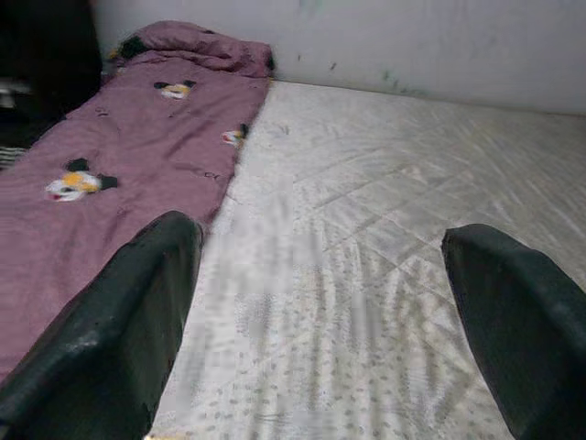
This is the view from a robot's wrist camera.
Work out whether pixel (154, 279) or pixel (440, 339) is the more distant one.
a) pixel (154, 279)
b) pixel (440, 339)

b

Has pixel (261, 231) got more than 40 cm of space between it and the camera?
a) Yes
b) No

a

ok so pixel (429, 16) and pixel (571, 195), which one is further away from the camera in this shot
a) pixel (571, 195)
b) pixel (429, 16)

b

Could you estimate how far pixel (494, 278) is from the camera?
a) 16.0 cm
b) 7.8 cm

b

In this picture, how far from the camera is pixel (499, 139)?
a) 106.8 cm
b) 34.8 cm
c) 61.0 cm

a

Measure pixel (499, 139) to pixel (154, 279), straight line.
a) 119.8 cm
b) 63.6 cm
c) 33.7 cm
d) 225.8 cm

a

